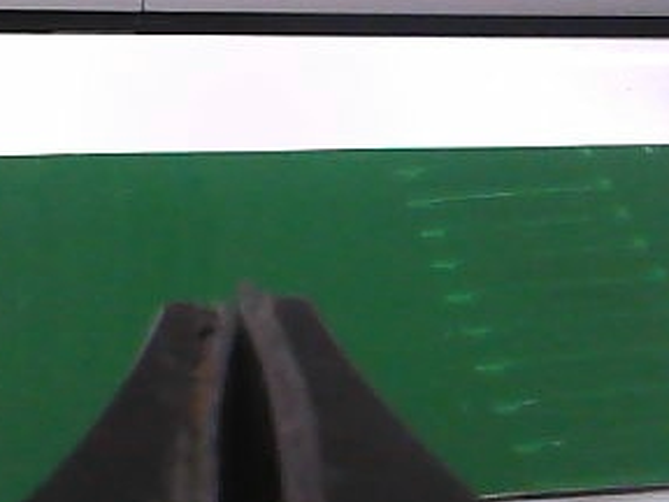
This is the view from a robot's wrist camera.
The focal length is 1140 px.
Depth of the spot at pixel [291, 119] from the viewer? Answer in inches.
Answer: It's roughly 22.0 in from the lens.
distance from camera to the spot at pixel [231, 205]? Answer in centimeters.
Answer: Its depth is about 39.9 cm.
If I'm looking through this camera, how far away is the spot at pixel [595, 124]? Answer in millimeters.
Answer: The spot at pixel [595, 124] sits about 593 mm away.
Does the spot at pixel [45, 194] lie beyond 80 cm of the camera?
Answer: No
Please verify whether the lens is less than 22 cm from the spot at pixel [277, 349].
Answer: Yes
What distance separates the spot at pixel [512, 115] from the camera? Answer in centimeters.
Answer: The depth is 58.9 cm.
